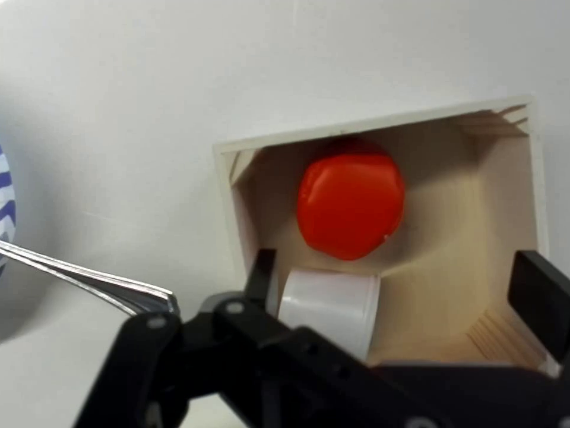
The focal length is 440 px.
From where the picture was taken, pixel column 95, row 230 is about 10 inches away.
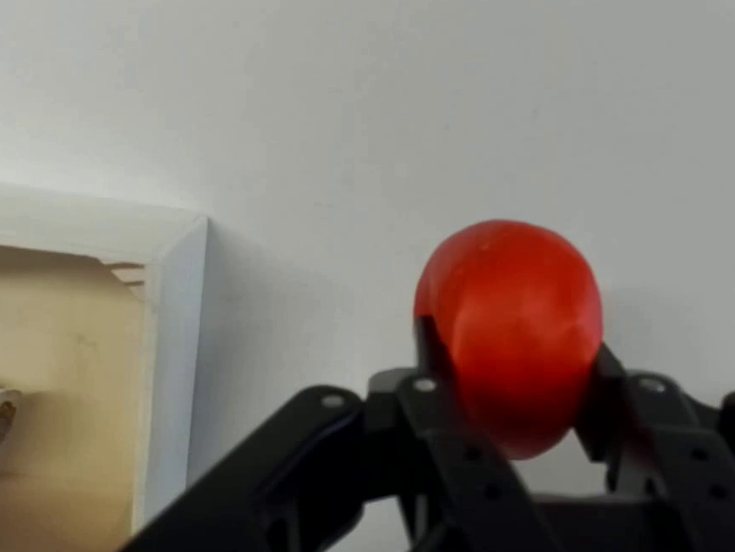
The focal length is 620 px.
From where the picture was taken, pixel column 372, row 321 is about 10 inches away.
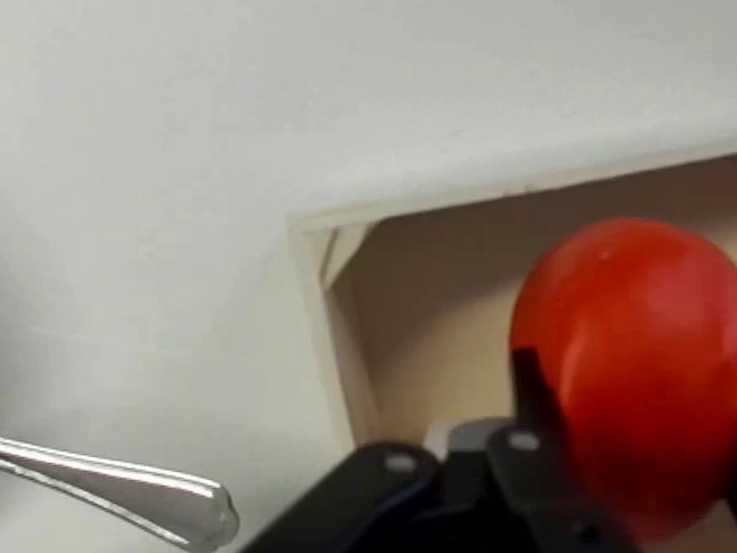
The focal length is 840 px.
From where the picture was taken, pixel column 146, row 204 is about 10 inches away.
